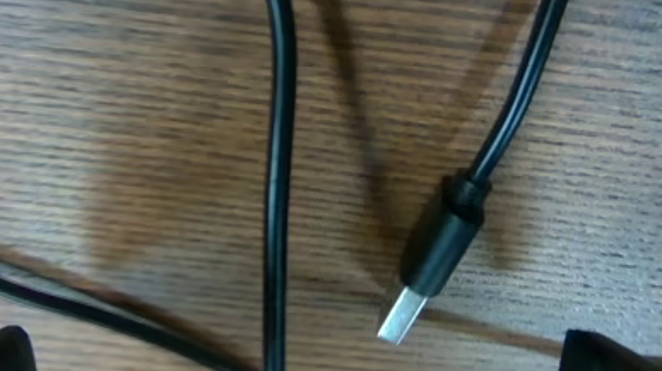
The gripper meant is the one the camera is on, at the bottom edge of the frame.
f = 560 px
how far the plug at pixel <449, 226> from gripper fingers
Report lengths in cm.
I estimate 3.3cm.
